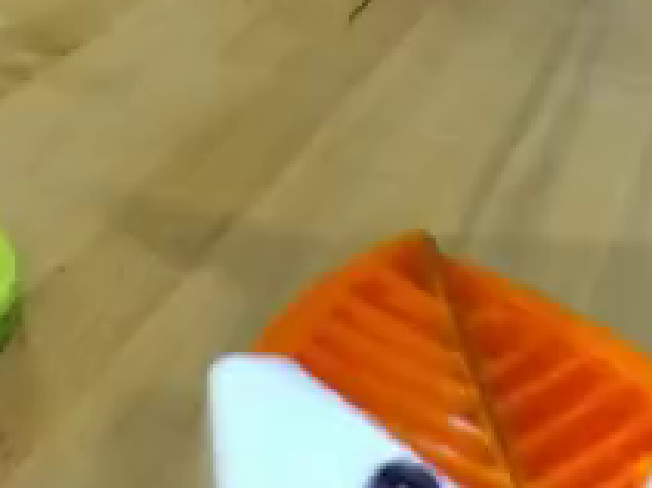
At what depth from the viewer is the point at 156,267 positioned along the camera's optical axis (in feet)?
1.479

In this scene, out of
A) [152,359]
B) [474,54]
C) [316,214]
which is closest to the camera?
[152,359]

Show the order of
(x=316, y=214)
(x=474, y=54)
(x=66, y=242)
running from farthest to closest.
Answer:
1. (x=474, y=54)
2. (x=316, y=214)
3. (x=66, y=242)

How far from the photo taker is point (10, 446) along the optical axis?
360 millimetres

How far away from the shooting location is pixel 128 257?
452 millimetres

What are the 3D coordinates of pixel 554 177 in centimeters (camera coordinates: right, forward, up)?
(11.0, 57.7, 3.3)

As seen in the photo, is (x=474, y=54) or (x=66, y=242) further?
(x=474, y=54)

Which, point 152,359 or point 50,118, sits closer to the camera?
point 152,359

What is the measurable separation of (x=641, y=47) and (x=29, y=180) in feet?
1.356

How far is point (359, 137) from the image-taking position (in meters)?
0.569

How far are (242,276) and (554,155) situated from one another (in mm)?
209

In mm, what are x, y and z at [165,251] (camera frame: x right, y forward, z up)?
(-67, 461, -3)

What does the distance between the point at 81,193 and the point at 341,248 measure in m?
0.115

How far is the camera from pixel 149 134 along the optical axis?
53.2cm

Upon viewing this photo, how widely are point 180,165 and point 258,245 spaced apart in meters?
0.065

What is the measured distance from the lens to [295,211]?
0.505 m

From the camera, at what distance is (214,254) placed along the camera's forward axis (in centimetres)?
46.7

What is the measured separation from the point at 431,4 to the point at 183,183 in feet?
0.916

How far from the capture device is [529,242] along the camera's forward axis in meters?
0.523

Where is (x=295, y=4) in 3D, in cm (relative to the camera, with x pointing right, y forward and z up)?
(-2.0, 68.2, 14.5)

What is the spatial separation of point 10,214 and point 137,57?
0.161 m

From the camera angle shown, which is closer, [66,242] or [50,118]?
[66,242]

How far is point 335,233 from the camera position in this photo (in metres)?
0.498
